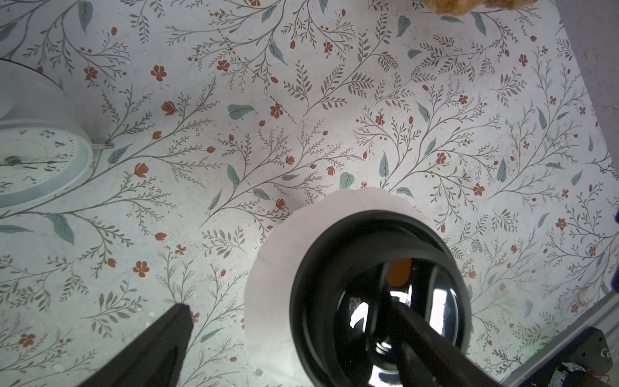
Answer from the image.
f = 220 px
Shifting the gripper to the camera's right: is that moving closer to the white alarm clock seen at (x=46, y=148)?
no
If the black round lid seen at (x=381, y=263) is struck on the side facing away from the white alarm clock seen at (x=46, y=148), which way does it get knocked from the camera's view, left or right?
left
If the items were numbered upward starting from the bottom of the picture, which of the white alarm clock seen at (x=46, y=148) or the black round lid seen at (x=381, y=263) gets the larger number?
the white alarm clock
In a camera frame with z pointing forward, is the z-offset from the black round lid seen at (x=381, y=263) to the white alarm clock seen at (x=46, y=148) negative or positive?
positive
